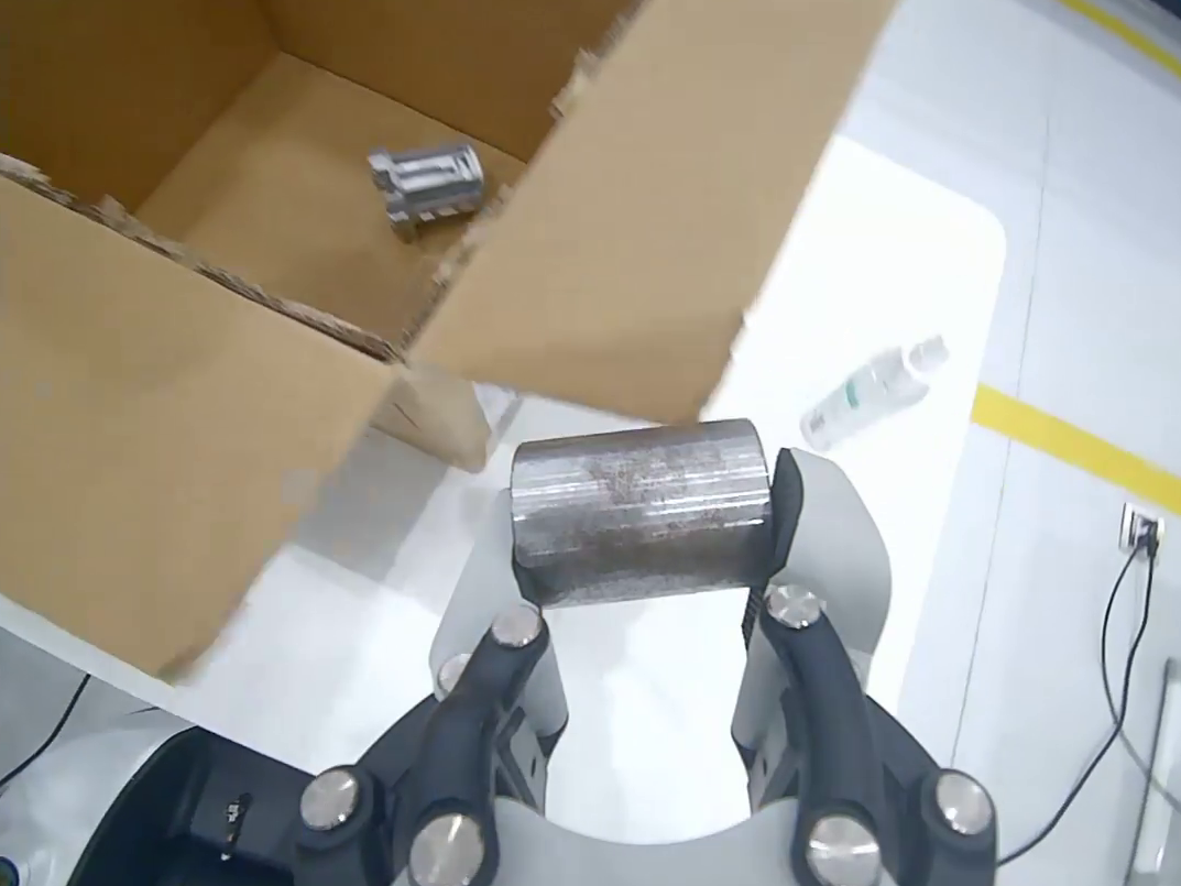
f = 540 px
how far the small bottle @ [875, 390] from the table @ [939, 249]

23.7 cm

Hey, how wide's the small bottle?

3.3 cm

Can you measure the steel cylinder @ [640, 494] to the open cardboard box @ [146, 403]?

18.3 cm

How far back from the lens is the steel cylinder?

10.8 cm

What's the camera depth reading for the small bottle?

30.7 cm

